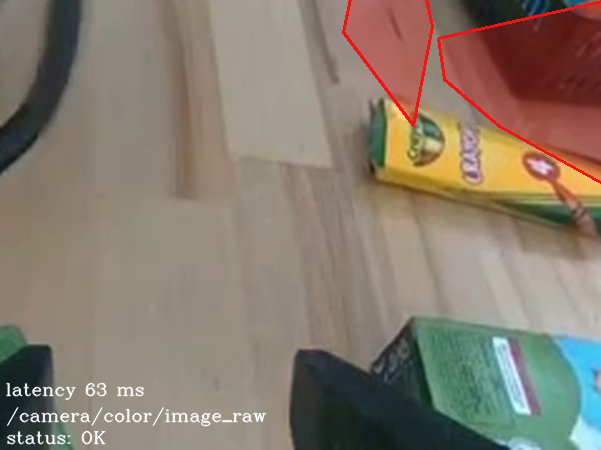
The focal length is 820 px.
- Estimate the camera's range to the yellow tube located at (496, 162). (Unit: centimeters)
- 33.4 centimetres
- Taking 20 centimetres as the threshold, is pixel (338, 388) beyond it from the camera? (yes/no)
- no
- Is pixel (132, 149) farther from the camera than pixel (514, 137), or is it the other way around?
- pixel (514, 137)
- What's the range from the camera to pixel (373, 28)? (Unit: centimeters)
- 39.6 centimetres
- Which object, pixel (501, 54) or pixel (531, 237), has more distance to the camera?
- pixel (501, 54)
